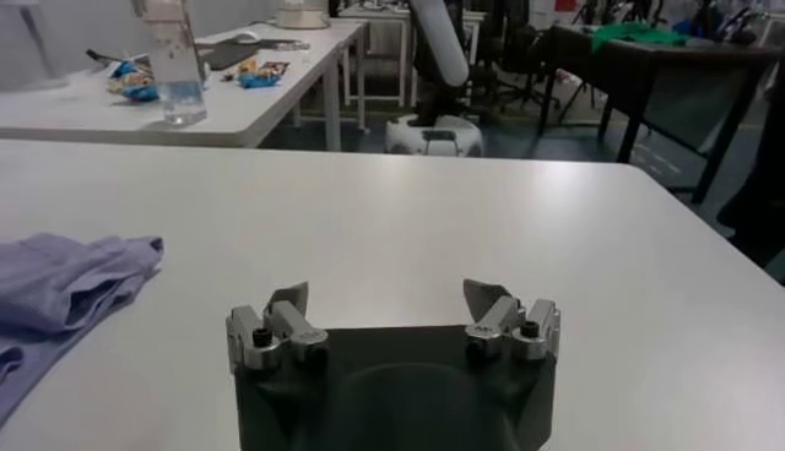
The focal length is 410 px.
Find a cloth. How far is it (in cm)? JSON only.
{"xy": [635, 32], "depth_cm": 218.3}
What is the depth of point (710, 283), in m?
0.36
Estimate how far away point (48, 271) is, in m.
0.33
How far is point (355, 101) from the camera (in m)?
3.89
